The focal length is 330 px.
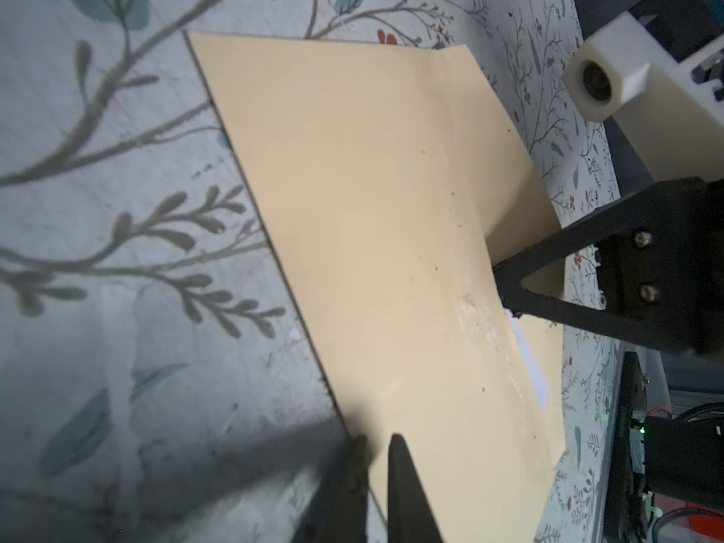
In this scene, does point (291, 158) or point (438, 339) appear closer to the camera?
point (291, 158)

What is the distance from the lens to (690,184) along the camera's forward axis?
0.12 metres

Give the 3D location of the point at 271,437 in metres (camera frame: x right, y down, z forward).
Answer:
(-0.022, 0.038, 0.082)

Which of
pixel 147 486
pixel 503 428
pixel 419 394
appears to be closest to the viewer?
pixel 147 486

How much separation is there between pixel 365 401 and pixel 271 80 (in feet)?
0.30

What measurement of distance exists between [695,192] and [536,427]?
12.8cm

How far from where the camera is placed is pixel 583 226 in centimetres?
13.8

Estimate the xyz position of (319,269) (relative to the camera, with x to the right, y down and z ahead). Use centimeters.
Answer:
(-1.2, -0.1, 9.5)

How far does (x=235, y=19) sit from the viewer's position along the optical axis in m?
0.09

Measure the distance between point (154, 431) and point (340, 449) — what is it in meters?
0.05

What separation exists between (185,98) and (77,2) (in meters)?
0.02

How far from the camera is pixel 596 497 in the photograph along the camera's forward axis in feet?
0.80

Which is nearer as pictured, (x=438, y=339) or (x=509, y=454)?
(x=438, y=339)

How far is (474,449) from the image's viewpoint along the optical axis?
0.14 m

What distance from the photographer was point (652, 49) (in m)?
0.13

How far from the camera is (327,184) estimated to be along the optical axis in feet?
0.33

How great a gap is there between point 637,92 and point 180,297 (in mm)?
190

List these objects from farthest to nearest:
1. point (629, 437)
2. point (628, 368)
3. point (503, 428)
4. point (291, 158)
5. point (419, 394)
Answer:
point (628, 368)
point (629, 437)
point (503, 428)
point (419, 394)
point (291, 158)

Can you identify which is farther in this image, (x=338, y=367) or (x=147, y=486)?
(x=338, y=367)

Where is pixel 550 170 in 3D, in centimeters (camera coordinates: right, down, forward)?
(14.8, -7.3, 25.0)

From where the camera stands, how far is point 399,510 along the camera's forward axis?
0.07 metres

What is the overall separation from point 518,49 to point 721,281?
7.40 inches

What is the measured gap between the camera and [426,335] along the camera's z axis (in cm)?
12.1
